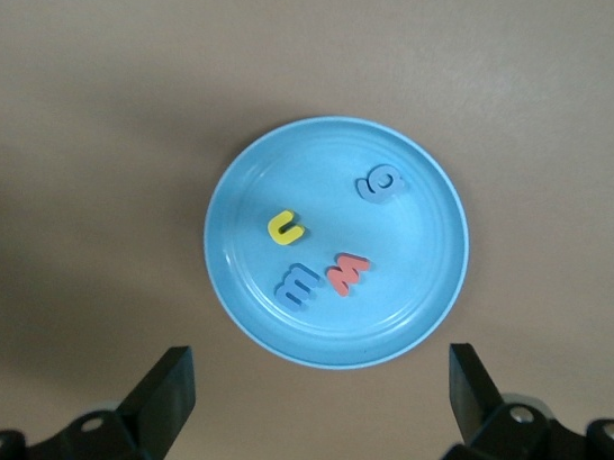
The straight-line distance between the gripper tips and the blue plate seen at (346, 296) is 183 millimetres.
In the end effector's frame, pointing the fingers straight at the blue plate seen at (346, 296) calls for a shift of 9 millimetres to the right and 44 millimetres down.
